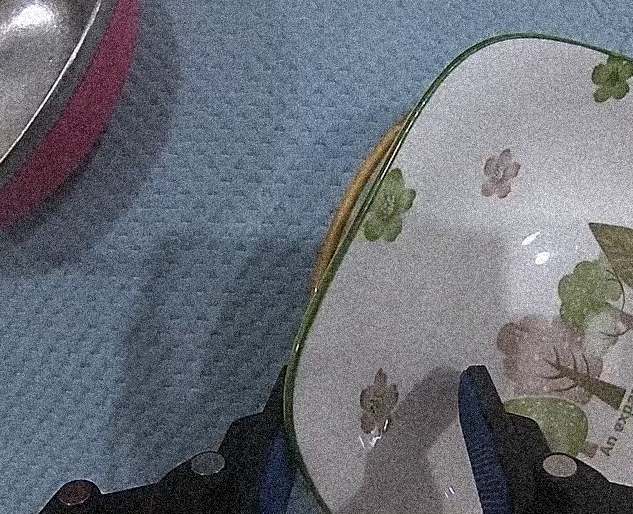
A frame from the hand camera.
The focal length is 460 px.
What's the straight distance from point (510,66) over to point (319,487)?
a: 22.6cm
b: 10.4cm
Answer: b
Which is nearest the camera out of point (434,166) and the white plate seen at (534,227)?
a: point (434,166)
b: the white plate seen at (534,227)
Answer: a
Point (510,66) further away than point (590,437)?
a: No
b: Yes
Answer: a
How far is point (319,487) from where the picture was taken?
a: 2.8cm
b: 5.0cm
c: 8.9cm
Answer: c
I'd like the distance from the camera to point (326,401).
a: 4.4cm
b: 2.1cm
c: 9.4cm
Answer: c
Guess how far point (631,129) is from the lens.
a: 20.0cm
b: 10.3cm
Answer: b
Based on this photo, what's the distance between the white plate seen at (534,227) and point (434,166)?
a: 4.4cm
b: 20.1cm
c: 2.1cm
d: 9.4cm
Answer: a
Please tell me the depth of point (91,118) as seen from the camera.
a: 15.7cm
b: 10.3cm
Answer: b
